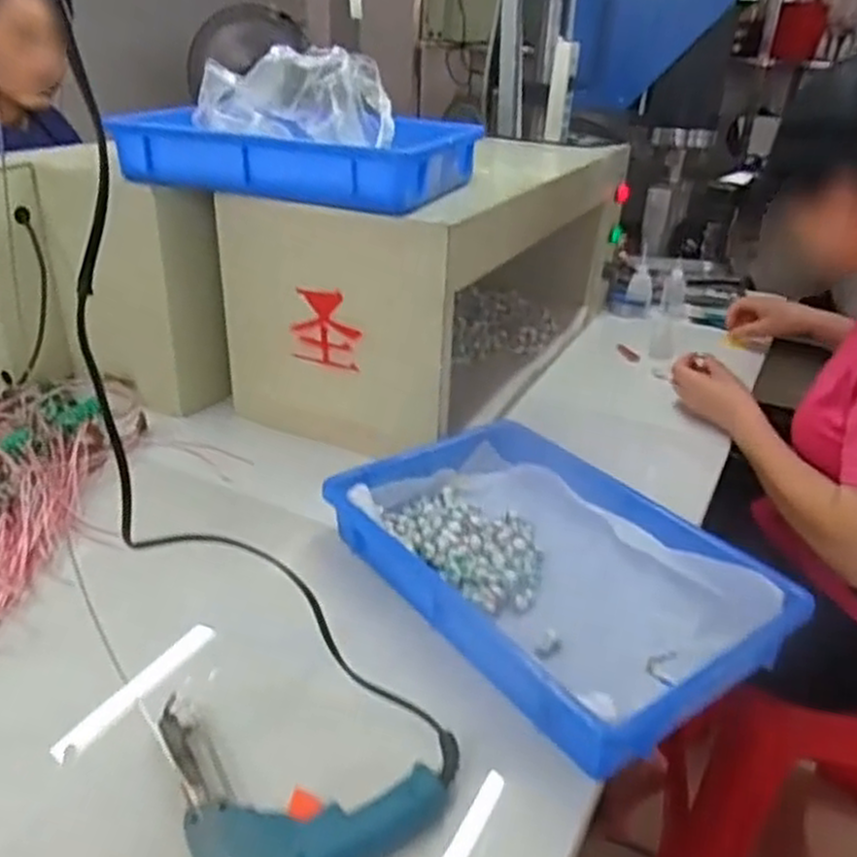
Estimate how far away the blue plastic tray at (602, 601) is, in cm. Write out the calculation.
Edges: (345, 470), (646, 755)
Actual span: about 36.7 cm
Span in the image = sqrt((646 - 345)^2 + (755 - 470)^2) = 415 px
Focal length: about 760 px
Depth = focal length * actual span / span in the image = 760 * 36.7 / 415 = 67.2 cm
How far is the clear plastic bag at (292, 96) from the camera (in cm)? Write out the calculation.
Edges: (201, 81), (391, 102)
Actual span: about 22.6 cm
Span in the image = sqrt((391 - 201)^2 + (102 - 81)^2) = 191 px
Depth = focal length * actual span / span in the image = 760 * 22.6 / 191 = 89.9 cm
